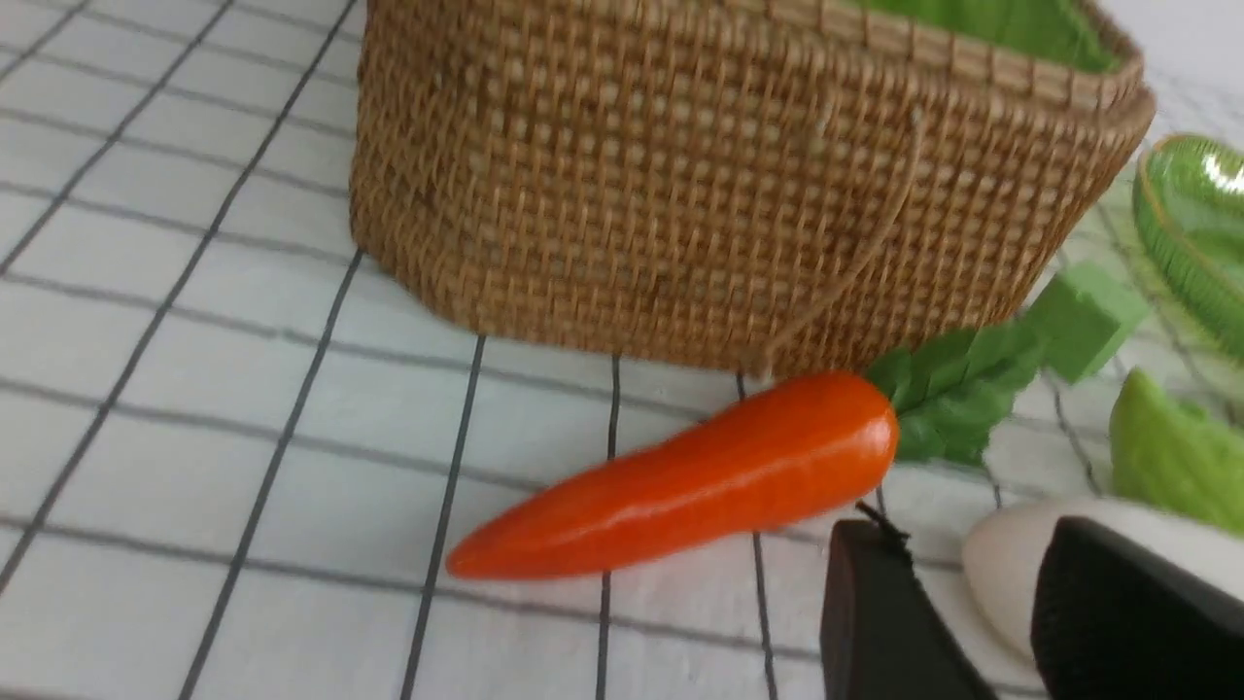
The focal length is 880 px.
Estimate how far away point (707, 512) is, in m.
0.25
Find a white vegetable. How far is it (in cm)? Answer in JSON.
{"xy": [1000, 582], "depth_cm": 26.9}
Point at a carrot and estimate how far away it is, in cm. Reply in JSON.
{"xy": [699, 476], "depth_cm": 25.2}
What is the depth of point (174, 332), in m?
0.27
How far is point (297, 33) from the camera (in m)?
0.41
